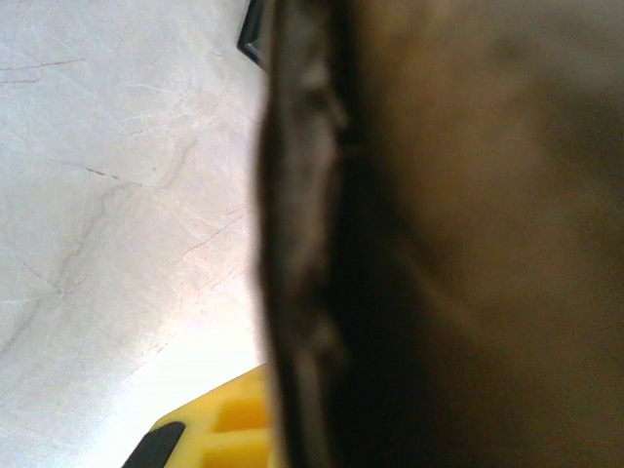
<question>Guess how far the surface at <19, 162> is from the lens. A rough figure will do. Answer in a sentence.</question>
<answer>Relative to the camera, the surface at <19, 162> sits at a depth of 19 centimetres.</answer>
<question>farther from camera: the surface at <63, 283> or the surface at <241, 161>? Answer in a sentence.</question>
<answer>Of the pair the surface at <63, 283> and the surface at <241, 161>, the one farther out is the surface at <241, 161>.</answer>
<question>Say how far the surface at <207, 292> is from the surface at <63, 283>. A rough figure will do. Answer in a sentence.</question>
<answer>As the crow flies, the surface at <207, 292> to the surface at <63, 283> is 9 centimetres.</answer>
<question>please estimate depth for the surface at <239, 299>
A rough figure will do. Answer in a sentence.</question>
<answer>The estimated depth of the surface at <239, 299> from the camera is 29 centimetres.</answer>
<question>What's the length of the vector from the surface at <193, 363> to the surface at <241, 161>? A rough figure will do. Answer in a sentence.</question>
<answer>The estimated distance from the surface at <241, 161> to the surface at <193, 363> is 15 centimetres.</answer>
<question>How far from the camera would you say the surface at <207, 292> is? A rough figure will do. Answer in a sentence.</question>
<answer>The z-distance from the camera to the surface at <207, 292> is 27 centimetres.</answer>
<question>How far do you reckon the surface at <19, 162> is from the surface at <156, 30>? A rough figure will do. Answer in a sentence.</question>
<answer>Measured point to point, the surface at <19, 162> and the surface at <156, 30> are 12 centimetres apart.</answer>
